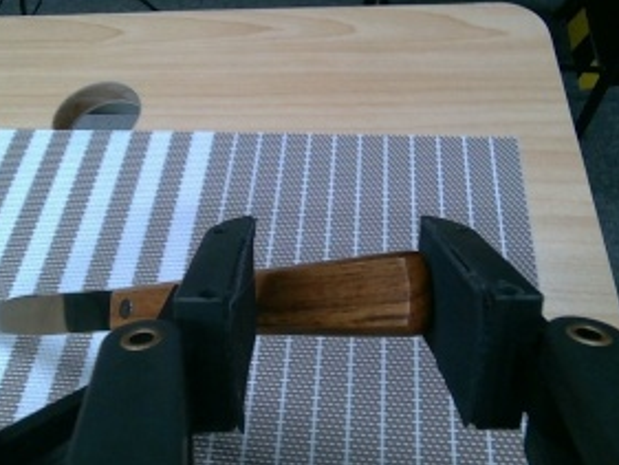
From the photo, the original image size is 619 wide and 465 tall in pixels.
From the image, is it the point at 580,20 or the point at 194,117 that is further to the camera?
the point at 580,20

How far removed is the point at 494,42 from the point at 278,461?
0.242m

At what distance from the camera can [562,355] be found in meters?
0.065

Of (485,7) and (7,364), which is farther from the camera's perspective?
(485,7)

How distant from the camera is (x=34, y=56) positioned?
0.940 feet

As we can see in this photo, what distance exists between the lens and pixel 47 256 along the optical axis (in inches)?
8.71

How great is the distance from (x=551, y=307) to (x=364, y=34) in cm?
18.0

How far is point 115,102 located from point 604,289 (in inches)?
10.29

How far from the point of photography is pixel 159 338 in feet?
0.227

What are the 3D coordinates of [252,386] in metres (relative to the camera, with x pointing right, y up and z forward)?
(-0.023, -0.061, 0.189)

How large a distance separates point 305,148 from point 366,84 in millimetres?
53

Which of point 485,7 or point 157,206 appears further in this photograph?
point 485,7

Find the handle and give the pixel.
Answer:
[329, 294]

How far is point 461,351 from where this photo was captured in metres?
0.080

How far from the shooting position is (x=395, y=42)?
0.273m

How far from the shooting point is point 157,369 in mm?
63

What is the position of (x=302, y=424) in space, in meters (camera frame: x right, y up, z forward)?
(-0.003, -0.072, 0.181)

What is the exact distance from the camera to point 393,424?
0.180 meters
